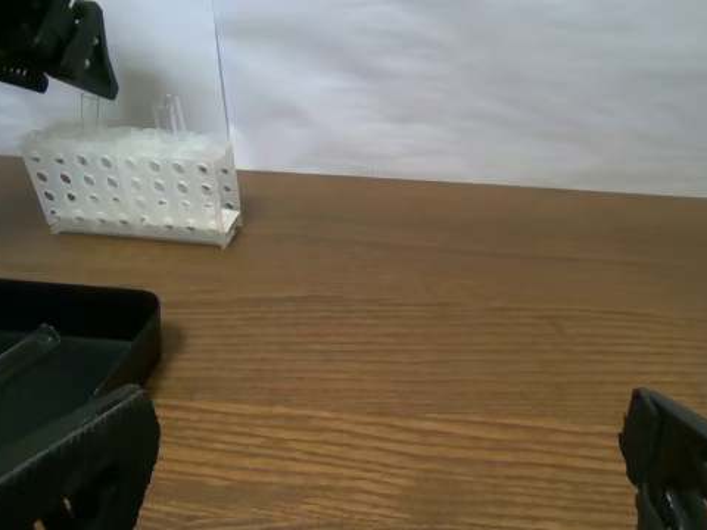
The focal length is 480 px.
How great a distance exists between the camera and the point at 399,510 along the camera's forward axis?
0.251m

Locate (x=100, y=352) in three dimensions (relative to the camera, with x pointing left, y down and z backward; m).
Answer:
(0.175, 0.061, -0.346)

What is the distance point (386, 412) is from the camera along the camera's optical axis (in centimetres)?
30.6

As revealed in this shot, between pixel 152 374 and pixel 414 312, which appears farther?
pixel 414 312

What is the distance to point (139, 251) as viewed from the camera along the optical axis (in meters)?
0.469

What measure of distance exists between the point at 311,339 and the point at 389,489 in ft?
0.438

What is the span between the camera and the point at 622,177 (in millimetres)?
591

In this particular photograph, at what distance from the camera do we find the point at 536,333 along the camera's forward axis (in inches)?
14.62

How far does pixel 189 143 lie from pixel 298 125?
0.175m

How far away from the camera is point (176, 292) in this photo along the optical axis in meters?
0.413

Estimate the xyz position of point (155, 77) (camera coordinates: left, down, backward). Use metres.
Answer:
(0.231, -0.221, -0.584)

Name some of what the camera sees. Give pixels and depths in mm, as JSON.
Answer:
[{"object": "tray wall", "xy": [81, 306], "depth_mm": 346}, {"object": "rack", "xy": [133, 186], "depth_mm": 456}]

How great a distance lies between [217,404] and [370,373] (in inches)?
4.01

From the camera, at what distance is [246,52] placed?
0.562m

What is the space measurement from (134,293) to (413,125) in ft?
1.256

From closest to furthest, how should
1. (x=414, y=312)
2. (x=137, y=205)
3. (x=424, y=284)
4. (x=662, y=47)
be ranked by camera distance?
1. (x=414, y=312)
2. (x=424, y=284)
3. (x=137, y=205)
4. (x=662, y=47)

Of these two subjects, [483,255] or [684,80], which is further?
[684,80]

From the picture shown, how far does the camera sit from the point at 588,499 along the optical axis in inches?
10.00
